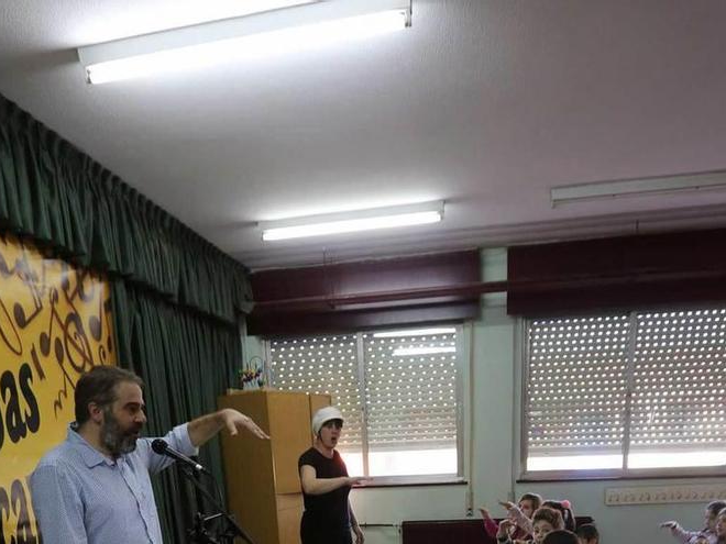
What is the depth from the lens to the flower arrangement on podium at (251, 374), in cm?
438.7
